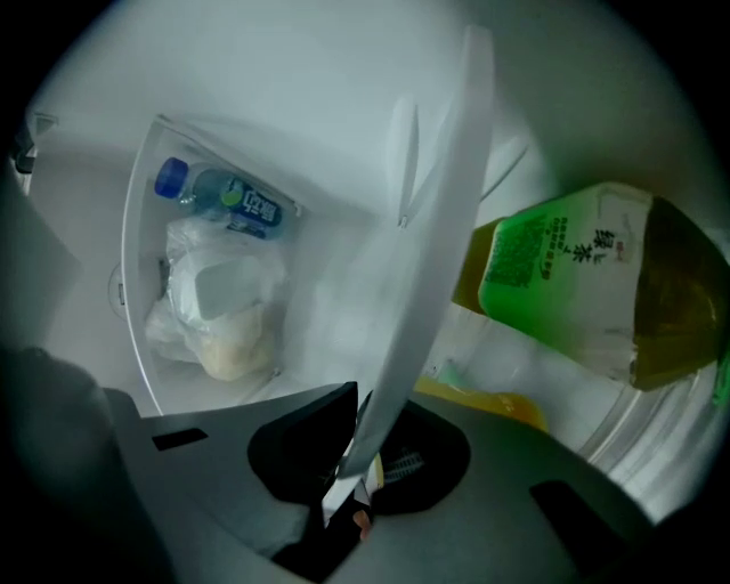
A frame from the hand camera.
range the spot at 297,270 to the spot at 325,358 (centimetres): 18.1
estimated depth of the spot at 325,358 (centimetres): 33.1
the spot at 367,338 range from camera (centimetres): 30.8
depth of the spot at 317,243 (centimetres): 28.4
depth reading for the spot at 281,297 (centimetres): 30.1
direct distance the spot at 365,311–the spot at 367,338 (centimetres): 5.0
